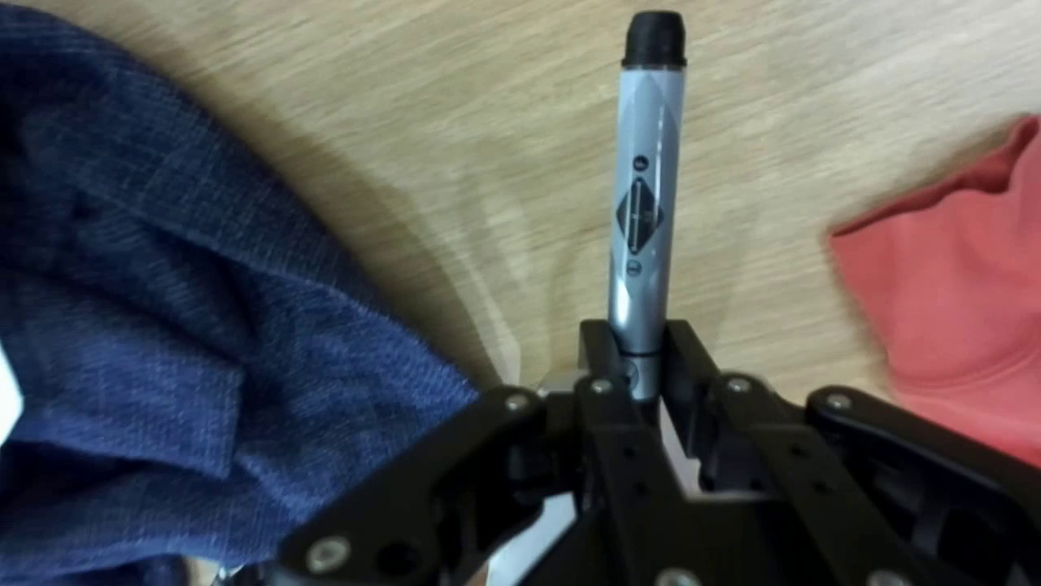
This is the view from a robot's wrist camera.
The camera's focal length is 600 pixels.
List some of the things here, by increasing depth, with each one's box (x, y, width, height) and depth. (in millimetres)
red cloth: [830, 117, 211, 349]; 236 mm
dark blue denim cloth: [0, 5, 473, 581]; 253 mm

